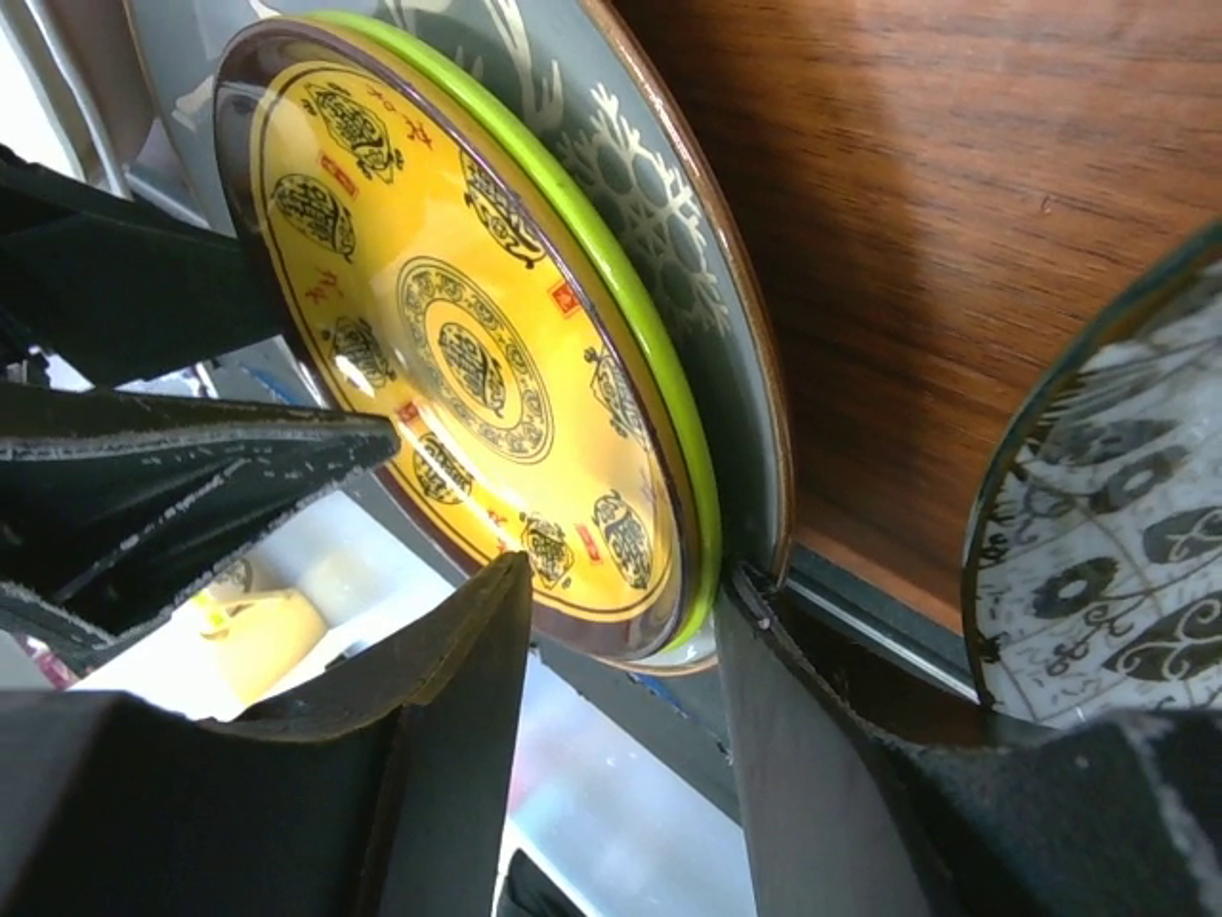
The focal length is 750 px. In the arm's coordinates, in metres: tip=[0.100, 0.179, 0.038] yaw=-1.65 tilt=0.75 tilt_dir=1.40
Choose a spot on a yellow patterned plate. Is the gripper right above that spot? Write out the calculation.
Yellow patterned plate: pixel (451, 314)
Going straight down, the gripper lands at: (650, 533)
Gap right in the image ≈ -0.063 m
Gap up in the image ≈ 0.022 m
Image right, in the arm's axes = (cos(yaw), sin(yaw)) = (cos(-1.65), sin(-1.65)) = (-0.079, -0.997)
Image up, in the arm's axes = (-sin(yaw), cos(yaw)) = (0.997, -0.079)
Move = gap right × image right + gap up × image up = -0.063 × (-0.079, -0.997) + 0.022 × (0.997, -0.079) = (0.027, 0.061) m
New position = tip + move = (0.100, 0.179) + (0.027, 0.061) = (0.127, 0.240) m
Length of the move = √(0.027² + 0.061²) = 0.067 m
Lined up (within 0.02 m)? 0.067 ≥ 0.02, so no
